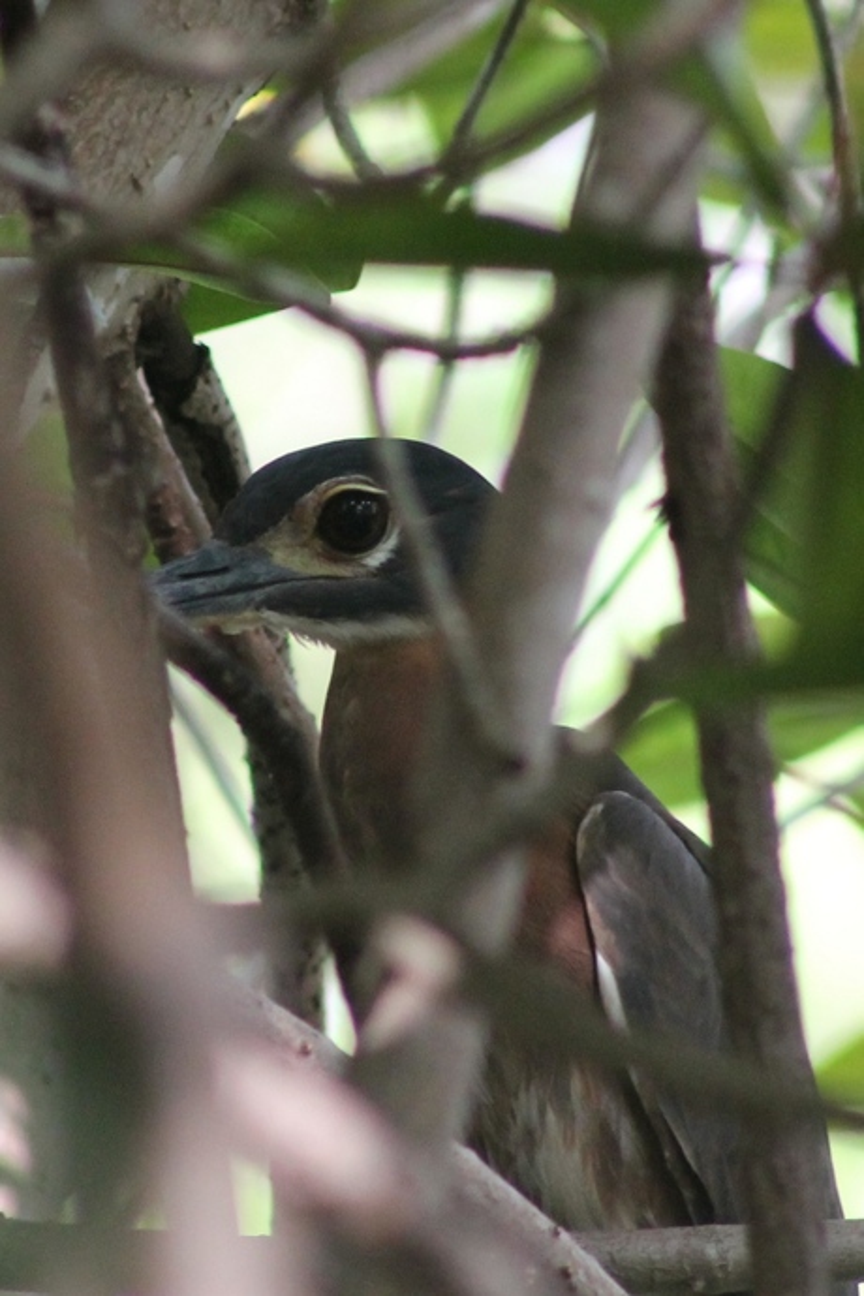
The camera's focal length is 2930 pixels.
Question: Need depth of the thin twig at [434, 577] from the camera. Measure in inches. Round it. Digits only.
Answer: 33

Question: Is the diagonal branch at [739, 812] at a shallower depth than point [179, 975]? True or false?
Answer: false

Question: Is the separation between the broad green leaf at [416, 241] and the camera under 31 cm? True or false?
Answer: false

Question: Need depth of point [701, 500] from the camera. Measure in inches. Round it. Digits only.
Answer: 34

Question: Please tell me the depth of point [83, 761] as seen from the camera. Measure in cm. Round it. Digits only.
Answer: 68

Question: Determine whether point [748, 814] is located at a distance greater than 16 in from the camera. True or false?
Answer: true

